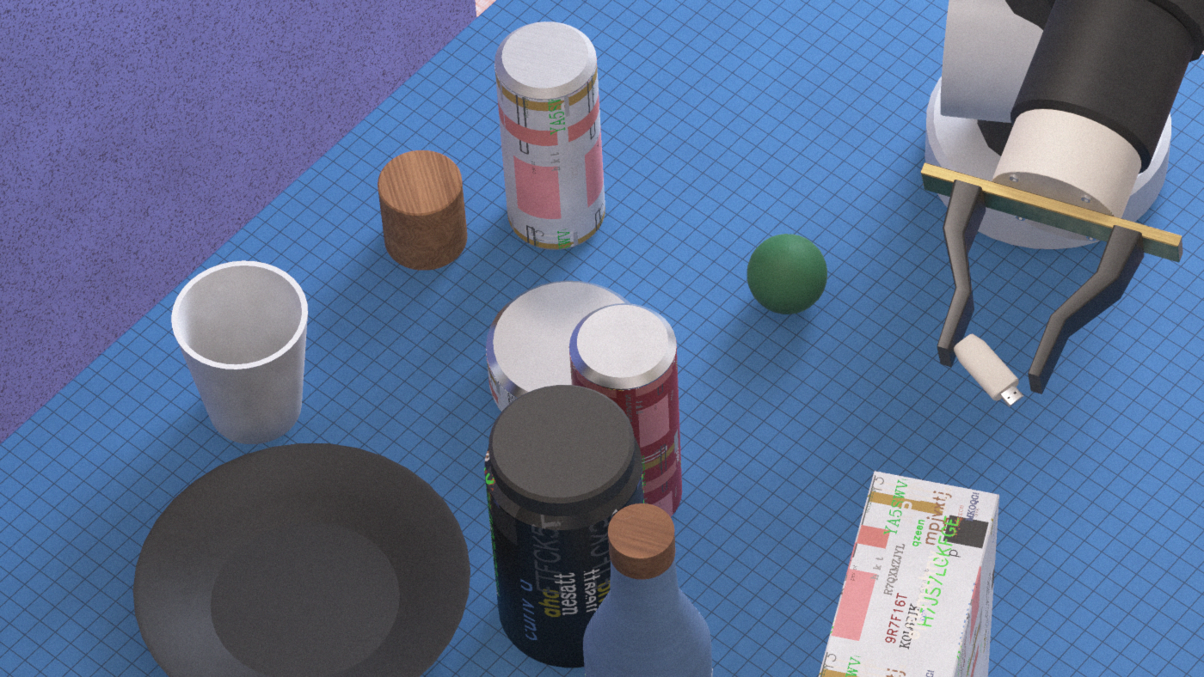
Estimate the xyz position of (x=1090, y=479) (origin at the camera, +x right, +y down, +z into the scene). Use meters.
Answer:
(0.252, 0.073, 2.250)

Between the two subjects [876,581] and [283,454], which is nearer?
[876,581]

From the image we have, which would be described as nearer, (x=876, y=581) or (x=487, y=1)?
(x=876, y=581)

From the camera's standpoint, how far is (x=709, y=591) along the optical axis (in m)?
2.217

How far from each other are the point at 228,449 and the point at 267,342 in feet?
0.198

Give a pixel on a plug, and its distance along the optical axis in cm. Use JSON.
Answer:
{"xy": [988, 369], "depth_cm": 193.7}

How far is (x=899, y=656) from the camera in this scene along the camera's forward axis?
76.09 inches

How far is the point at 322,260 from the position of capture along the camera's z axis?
2.355 meters

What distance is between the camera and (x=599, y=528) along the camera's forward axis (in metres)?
2.094

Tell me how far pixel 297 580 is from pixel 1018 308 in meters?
0.412

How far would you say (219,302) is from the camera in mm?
2268

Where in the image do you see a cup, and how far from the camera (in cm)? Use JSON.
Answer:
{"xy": [245, 347], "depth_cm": 229.5}

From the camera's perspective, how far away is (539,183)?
230.5 centimetres

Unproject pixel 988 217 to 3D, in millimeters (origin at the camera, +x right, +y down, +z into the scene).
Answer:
(207, -65, 2331)

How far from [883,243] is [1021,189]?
15.12 inches

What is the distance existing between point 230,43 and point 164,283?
0.182 m

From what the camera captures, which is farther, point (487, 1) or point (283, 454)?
point (487, 1)

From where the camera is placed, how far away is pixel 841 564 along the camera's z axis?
2224 millimetres

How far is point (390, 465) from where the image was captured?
7.363 ft
